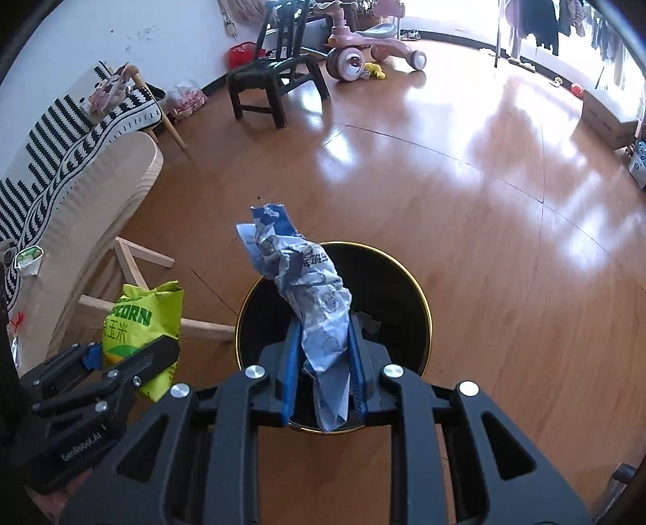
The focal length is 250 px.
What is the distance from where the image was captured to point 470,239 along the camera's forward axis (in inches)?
22.32

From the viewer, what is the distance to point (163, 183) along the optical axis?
3.361 ft

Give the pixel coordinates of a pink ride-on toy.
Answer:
[376, 42]

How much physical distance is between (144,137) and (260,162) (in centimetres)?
63.0

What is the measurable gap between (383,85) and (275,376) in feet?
4.78

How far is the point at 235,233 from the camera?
28.93 inches

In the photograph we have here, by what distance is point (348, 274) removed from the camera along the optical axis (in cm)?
38.3

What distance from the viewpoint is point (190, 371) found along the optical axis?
1.817 ft

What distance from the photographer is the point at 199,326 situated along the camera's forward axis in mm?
471

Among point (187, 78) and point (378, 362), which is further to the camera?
point (187, 78)

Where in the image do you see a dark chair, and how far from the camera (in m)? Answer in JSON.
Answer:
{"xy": [278, 81], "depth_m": 0.831}

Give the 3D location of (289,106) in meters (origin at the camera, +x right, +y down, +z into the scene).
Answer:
(-0.183, -0.828, 1.100)

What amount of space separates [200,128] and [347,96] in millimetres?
931

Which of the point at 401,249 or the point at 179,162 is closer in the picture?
the point at 401,249

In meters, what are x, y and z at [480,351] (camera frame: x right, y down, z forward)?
(0.342, 0.191, 0.440)

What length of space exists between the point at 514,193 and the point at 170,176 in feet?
4.92

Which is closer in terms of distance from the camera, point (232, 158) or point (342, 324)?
point (342, 324)

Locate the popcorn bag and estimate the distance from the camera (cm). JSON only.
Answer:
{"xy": [137, 323], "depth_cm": 11.3}

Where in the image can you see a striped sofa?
[61, 132]

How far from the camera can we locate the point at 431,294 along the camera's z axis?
1.729ft

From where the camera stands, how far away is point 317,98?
1.09 meters

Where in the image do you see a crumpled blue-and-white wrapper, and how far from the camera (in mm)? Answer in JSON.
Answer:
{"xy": [310, 299], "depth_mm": 113}

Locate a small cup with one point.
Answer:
[28,258]
